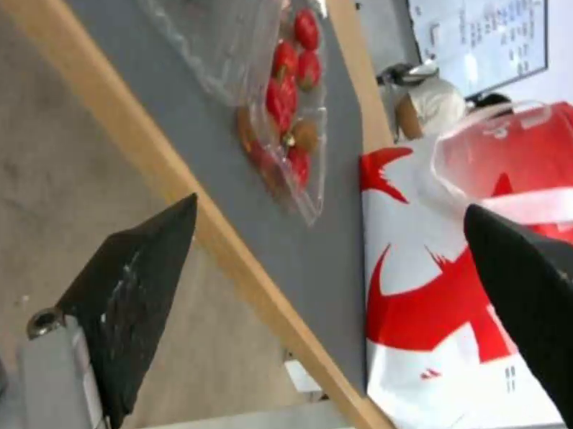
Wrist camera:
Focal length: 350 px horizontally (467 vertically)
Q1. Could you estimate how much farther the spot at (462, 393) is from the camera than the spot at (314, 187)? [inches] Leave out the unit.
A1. 3.4

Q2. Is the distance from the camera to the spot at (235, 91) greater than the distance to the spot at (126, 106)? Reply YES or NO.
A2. YES

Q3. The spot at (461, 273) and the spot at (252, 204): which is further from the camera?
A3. spot at (461, 273)

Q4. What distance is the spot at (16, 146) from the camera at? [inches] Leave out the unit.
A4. 33.2

